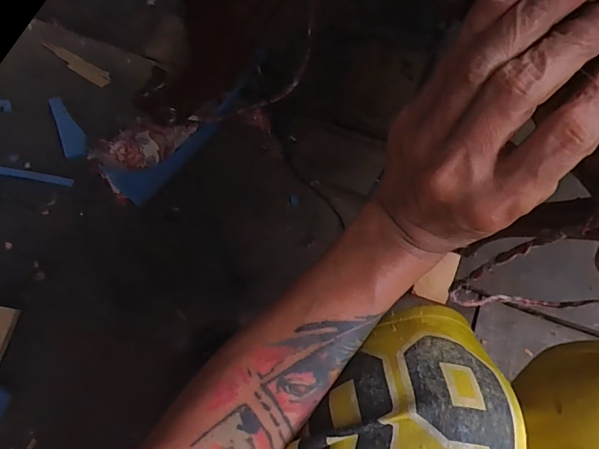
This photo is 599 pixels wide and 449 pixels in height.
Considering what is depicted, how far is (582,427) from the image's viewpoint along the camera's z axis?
24.0 cm

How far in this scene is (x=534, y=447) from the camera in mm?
256

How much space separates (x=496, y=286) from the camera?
715 mm

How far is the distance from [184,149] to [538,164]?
2.143 feet

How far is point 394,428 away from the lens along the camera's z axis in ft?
0.672

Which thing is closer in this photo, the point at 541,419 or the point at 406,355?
the point at 406,355

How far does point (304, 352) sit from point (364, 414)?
4.7cm

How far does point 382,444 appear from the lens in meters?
0.205

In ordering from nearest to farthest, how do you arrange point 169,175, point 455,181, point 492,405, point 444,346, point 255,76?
point 455,181 < point 492,405 < point 444,346 < point 169,175 < point 255,76

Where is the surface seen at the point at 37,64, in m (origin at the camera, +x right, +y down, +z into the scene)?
(-0.553, -0.337, 0.824)

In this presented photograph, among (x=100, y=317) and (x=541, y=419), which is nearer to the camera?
(x=541, y=419)

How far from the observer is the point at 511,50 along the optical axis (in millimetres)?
157

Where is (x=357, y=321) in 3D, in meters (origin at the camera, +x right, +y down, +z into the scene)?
(0.035, 0.059, 0.238)

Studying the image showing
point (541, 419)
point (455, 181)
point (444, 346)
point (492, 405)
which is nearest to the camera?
point (455, 181)

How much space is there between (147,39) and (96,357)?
0.673 metres

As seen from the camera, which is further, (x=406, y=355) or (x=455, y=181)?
(x=406, y=355)

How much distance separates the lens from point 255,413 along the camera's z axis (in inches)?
8.75

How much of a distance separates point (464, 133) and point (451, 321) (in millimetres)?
138

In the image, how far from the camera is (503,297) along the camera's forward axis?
0.640 meters

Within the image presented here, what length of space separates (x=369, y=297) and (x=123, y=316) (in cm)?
57.0

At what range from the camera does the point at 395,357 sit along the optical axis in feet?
0.750

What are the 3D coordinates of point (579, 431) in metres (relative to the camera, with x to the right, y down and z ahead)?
(0.172, 0.127, 0.240)

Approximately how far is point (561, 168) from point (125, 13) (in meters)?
1.053
